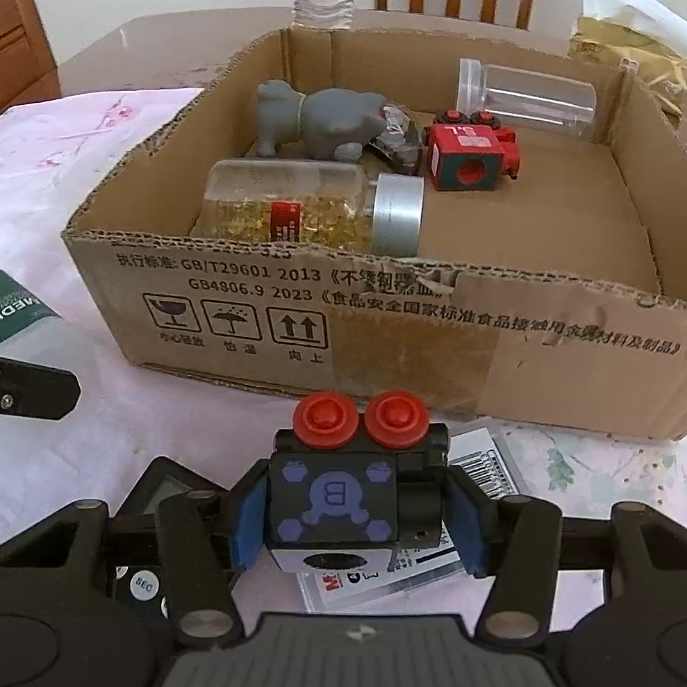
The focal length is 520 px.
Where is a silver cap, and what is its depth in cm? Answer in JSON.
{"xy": [398, 216], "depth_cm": 19.8}
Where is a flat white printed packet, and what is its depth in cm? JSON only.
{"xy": [434, 573], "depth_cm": 15.8}
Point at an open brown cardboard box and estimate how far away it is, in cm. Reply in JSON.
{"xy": [517, 323], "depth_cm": 15.1}
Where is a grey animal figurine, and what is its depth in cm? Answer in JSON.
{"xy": [319, 121], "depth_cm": 25.2}
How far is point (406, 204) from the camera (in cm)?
19.8
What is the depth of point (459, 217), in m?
0.26
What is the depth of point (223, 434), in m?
0.20
